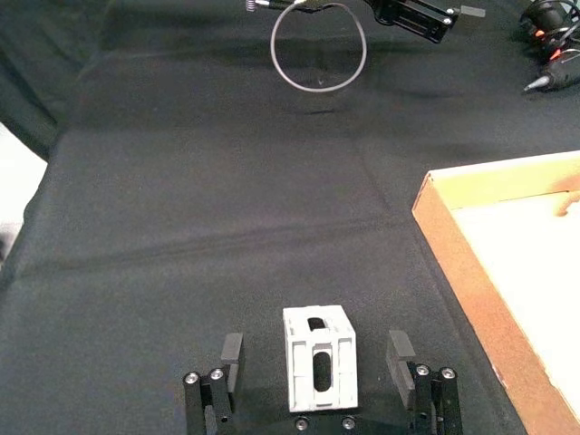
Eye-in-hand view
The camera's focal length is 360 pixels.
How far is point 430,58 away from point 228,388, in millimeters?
about 408mm

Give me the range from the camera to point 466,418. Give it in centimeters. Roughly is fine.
about 18cm

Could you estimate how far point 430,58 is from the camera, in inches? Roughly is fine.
about 16in

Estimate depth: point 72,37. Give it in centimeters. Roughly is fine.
about 81cm

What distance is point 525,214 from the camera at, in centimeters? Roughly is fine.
about 26cm

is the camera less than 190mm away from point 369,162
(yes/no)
no

